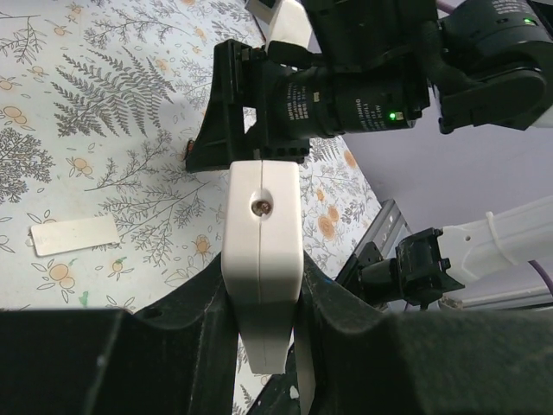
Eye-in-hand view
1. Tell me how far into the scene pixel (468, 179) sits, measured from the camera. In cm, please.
That's 66.0 centimetres.
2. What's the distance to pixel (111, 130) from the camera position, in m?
The camera is 0.319 metres from pixel (111, 130).
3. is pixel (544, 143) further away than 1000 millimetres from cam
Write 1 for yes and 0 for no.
0
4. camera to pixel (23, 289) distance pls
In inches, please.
8.9 inches or so.
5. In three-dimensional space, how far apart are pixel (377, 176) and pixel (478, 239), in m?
0.366 metres or so.
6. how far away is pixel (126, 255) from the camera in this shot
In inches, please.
Close to 11.2 inches.
